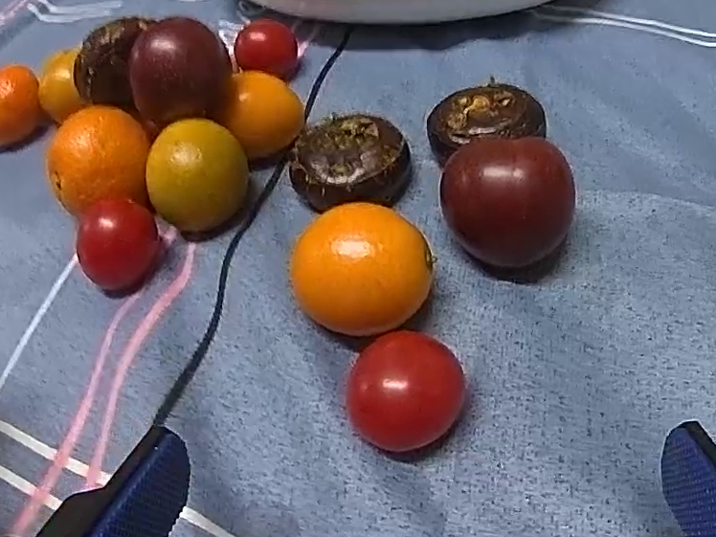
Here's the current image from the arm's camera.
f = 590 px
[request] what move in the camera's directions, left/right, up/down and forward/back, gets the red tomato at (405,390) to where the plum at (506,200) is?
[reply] 28 mm right, 48 mm up, 28 mm forward
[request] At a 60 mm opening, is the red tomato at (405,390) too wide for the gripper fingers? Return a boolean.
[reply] False
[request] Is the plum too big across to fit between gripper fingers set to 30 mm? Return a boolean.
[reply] True
